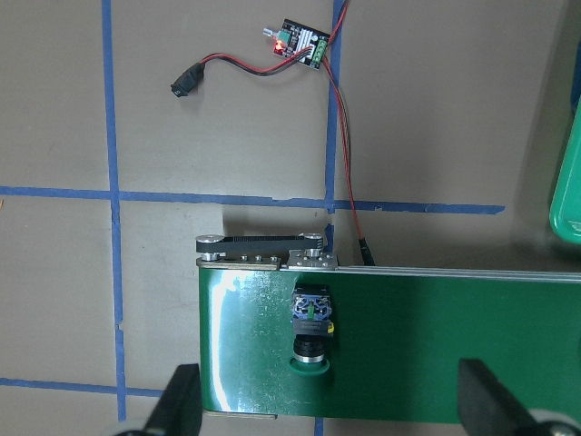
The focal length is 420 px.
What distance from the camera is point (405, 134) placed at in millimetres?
440

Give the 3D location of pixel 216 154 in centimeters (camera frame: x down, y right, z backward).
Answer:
(-7.0, -8.3, -45.6)

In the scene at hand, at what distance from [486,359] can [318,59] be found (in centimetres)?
33.3

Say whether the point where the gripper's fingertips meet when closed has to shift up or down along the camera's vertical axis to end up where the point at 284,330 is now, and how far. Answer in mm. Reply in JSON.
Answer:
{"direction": "down", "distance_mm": 49}

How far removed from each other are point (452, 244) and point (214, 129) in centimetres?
28.5

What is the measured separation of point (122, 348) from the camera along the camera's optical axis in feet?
1.642

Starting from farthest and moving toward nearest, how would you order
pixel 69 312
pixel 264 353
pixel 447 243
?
pixel 69 312 > pixel 447 243 > pixel 264 353

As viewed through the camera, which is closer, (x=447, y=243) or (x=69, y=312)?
(x=447, y=243)

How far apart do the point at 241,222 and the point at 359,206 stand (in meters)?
0.131

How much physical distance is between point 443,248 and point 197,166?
28.2cm

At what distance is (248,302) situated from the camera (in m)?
0.404

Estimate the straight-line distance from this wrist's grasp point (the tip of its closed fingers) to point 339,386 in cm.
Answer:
27.5

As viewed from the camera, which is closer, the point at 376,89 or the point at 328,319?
the point at 328,319

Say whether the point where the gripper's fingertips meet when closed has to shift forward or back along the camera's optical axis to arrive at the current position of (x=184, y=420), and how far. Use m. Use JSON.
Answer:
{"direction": "back", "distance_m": 0.035}

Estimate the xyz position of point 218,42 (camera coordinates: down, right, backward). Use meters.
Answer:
(-0.184, -0.077, -0.436)

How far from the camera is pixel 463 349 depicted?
399 mm

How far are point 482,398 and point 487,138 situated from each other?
36.9 centimetres

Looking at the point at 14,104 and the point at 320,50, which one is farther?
the point at 14,104

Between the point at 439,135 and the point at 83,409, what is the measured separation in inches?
20.77

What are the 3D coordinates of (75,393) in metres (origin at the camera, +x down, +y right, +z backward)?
(0.213, -0.266, -0.514)

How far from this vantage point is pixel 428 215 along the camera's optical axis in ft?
1.483

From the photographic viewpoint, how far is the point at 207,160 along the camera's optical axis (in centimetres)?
45.7

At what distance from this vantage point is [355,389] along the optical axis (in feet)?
1.351

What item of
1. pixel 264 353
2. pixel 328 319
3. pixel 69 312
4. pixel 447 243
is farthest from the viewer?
pixel 69 312

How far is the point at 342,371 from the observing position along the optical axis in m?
0.409

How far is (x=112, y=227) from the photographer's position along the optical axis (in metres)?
0.476

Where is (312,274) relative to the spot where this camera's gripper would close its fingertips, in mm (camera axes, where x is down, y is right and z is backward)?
(-6, 6, -236)
